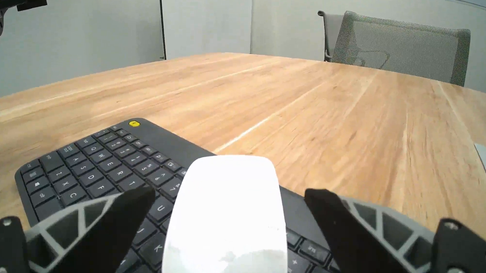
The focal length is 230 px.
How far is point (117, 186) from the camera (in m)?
0.166
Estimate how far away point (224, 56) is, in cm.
86.7
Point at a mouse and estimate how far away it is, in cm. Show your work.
Pixel: (226, 239)
Edge pixels: (165, 239), (286, 239)
Size in pixels = 286 - 165 = 121 px
True size: about 5.6 cm
Depth = focal length * true size / size in pixels = 230 * 5.6 / 121 = 10.6 cm
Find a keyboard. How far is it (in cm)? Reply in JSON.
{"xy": [110, 171], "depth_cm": 17.9}
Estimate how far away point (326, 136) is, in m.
0.282
